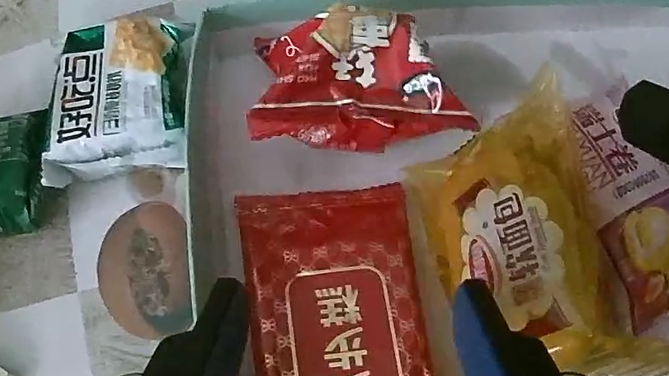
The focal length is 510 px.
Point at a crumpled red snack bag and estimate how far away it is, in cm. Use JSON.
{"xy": [362, 82], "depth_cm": 16.1}
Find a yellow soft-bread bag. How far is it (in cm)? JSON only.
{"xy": [515, 230], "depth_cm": 13.1}
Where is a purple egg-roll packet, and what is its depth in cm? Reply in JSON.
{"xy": [646, 204], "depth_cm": 14.8}
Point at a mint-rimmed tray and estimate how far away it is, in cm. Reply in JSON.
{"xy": [197, 122], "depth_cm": 17.5}
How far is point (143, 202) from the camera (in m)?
0.184
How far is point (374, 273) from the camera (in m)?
0.161
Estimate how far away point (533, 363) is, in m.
0.084
